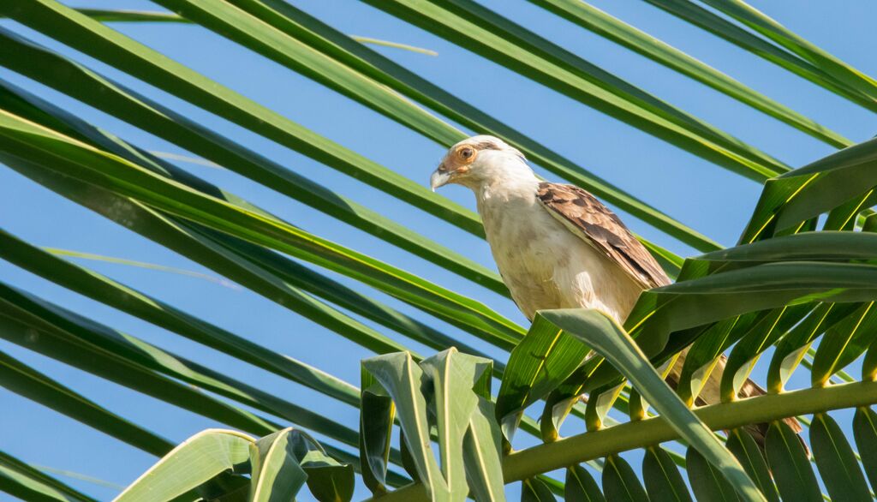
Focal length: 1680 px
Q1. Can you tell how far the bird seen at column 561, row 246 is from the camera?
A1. Around 141.1 cm.

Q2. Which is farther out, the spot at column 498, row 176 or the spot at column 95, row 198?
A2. The spot at column 498, row 176.

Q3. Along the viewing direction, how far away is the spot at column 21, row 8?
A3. Around 90.2 cm.

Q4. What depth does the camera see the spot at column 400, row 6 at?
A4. Around 97.4 cm.

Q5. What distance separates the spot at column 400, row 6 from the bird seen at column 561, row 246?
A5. Around 47.6 cm.

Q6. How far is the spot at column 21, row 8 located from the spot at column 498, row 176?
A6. Around 67.4 cm.

